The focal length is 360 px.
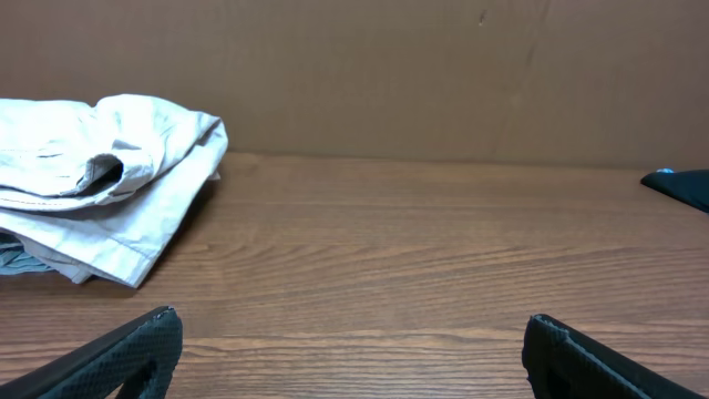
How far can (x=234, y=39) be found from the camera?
508 mm

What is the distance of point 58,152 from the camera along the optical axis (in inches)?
13.55

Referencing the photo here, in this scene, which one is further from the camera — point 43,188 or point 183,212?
point 183,212

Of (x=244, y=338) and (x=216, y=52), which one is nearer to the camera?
(x=244, y=338)

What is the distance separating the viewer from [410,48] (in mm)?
541

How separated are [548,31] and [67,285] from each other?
69.1 cm

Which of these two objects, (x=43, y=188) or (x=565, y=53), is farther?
(x=565, y=53)

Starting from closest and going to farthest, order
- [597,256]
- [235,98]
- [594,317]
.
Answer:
[594,317], [597,256], [235,98]

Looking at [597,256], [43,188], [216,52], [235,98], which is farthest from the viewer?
[235,98]

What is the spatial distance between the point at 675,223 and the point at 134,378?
2.309 feet

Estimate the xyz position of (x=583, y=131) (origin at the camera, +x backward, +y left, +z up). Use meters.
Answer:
(-0.662, -0.423, 0.128)

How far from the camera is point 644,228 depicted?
513 millimetres

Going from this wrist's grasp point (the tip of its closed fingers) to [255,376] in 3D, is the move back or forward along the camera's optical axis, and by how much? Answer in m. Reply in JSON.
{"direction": "forward", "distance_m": 0.166}

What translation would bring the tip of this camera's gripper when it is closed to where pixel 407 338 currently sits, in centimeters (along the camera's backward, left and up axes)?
(-21.0, -4.5, -8.3)

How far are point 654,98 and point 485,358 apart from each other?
2.091ft

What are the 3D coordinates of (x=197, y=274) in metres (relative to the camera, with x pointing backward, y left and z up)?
(-0.346, 0.152, -0.071)

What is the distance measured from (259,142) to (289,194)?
0.151 m

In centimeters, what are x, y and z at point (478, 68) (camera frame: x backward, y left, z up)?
(-57.0, -19.5, 21.0)

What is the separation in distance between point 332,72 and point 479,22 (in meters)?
0.229

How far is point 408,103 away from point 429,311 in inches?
14.44

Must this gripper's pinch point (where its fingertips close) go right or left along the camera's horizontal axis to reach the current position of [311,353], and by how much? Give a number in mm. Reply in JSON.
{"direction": "left", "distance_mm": 34}

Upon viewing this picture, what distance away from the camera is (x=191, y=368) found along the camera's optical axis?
26.2 centimetres

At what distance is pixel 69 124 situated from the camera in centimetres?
38.6

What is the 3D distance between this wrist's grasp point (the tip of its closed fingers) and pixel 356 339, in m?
0.219

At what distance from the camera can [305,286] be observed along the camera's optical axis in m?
0.347

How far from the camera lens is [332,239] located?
417 millimetres

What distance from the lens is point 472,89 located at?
59.0 centimetres
